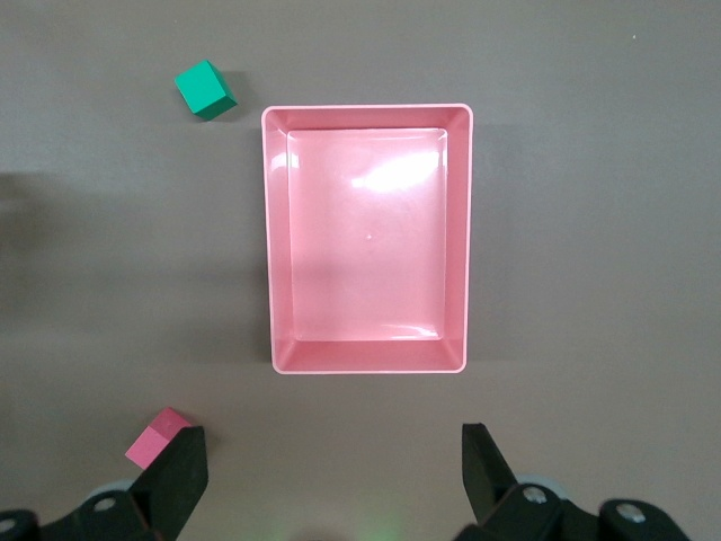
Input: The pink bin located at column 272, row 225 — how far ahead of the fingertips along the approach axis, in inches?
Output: 14.8 in
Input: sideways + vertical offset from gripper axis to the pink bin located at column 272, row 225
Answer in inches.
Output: left: 3.8 in and up: 2.9 in
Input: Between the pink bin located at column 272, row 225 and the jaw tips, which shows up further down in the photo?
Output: the jaw tips
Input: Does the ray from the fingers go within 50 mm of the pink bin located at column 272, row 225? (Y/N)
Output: N
